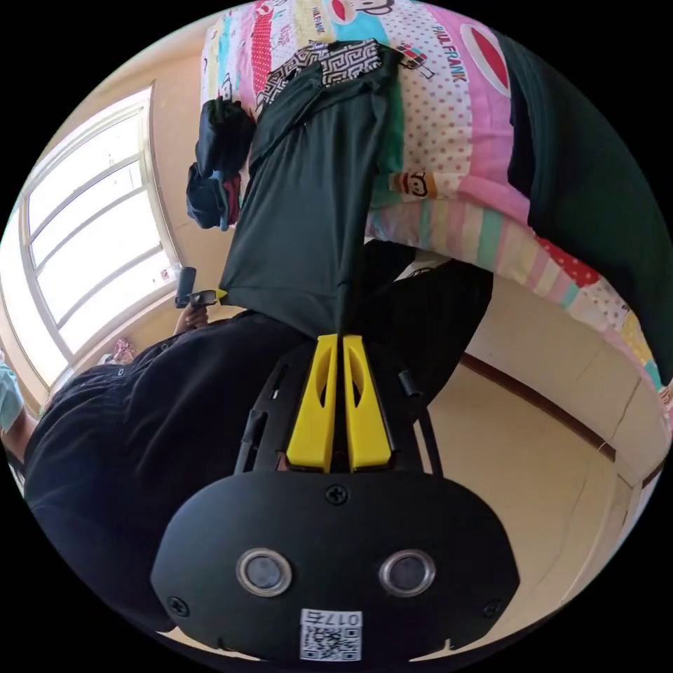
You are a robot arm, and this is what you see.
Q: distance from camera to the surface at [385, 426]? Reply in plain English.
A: The range from the camera to the surface at [385, 426] is 6.8 cm.
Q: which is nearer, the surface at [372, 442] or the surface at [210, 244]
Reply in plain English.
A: Between the surface at [372, 442] and the surface at [210, 244], the one more in the foreground is the surface at [372, 442].
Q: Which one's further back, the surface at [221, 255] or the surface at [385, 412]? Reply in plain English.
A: Measured from the camera, the farther of the surface at [221, 255] and the surface at [385, 412] is the surface at [221, 255].
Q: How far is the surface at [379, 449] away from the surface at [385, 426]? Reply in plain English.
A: A straight line from the surface at [379, 449] to the surface at [385, 426] would be 1.0 cm long.
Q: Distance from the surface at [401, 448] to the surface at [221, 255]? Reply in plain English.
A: Straight-line distance, the surface at [221, 255] to the surface at [401, 448]: 190.5 cm.
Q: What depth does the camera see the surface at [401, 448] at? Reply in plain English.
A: Relative to the camera, the surface at [401, 448] sits at a depth of 6.0 cm.
